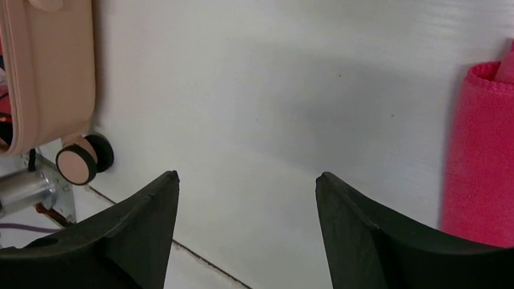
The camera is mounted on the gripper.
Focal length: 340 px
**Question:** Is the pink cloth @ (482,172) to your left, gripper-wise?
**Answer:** no

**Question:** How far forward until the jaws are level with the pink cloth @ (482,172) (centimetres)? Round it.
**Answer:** 3 centimetres

